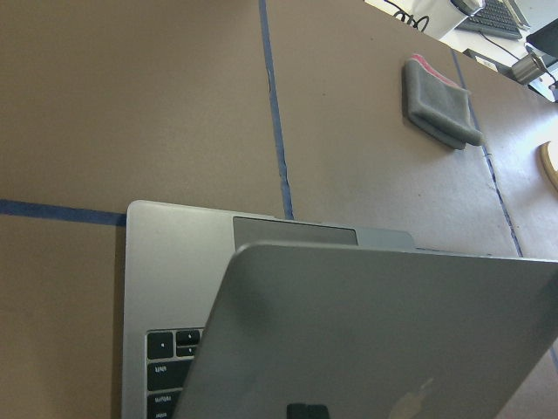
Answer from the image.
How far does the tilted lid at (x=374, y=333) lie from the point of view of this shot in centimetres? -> 19.6 centimeters
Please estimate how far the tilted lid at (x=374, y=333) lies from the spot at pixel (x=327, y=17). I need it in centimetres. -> 47.7 centimeters
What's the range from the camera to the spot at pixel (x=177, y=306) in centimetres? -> 28.6 centimeters
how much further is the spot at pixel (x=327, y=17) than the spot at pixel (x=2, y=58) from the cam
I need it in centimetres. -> 25.5 centimeters
